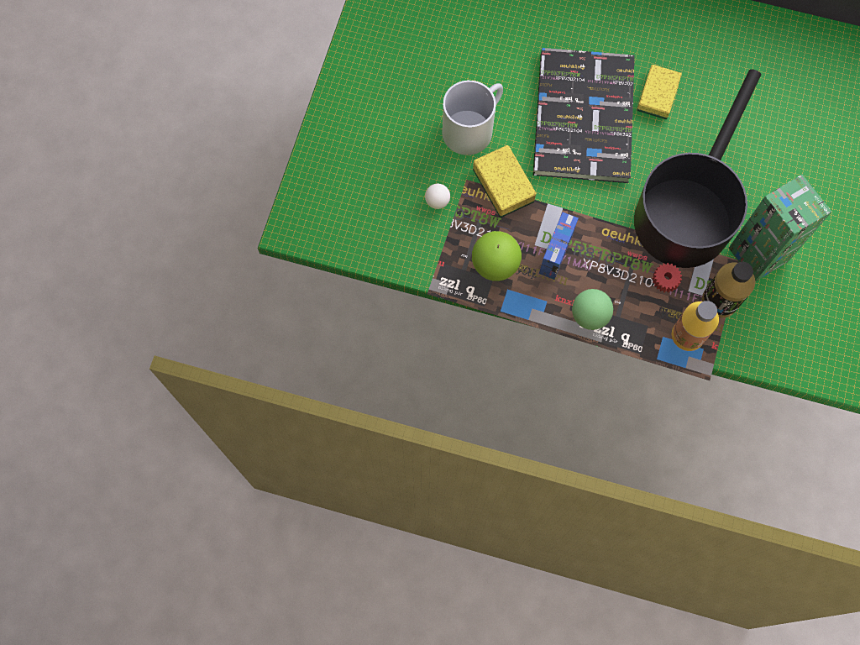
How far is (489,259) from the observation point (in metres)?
1.773

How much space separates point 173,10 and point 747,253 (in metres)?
1.691

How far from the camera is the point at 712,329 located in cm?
171.4

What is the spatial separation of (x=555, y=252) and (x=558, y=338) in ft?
2.556

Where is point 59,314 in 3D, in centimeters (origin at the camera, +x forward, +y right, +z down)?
(254.6, -86.2, -1.9)

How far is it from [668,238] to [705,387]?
83.1 cm

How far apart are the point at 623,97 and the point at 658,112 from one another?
0.222 ft

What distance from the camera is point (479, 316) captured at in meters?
2.551

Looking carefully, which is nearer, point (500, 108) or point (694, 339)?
point (694, 339)

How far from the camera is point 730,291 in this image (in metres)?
1.721

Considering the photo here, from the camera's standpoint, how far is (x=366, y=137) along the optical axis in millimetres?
1919

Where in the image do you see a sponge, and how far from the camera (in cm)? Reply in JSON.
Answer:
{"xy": [504, 180], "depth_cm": 185.6}

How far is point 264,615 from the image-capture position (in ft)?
7.671

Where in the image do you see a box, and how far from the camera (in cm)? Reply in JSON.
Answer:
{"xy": [779, 227], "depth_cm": 166.7}

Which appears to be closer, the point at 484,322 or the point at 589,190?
the point at 589,190

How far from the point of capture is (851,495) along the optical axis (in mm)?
2425

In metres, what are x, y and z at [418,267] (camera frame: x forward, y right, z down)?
(1.844, -0.019, -0.093)

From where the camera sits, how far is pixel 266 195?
8.672ft
